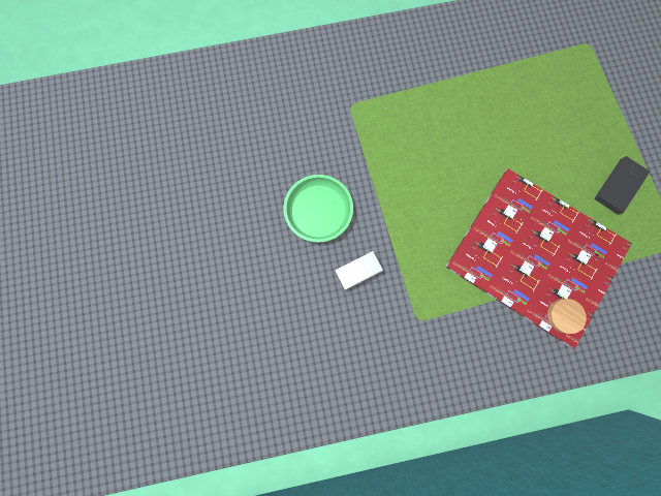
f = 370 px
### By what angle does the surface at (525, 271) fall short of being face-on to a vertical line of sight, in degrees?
0

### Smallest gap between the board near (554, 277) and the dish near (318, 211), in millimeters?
162

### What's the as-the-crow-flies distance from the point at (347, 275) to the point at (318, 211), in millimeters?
114

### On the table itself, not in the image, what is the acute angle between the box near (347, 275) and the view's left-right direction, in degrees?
27

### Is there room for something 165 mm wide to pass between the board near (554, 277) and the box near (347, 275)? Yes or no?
no

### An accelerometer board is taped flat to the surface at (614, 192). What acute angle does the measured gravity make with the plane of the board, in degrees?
90

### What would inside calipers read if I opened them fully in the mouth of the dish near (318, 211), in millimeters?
98

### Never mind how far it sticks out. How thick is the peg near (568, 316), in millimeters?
50

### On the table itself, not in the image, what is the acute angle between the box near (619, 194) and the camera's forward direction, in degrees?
37

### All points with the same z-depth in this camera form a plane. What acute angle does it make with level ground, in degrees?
10

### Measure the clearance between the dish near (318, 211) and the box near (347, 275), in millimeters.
43

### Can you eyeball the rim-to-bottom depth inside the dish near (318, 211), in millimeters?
18

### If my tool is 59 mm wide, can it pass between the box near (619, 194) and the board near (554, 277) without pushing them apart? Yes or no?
no

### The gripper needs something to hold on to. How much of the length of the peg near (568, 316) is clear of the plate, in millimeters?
10

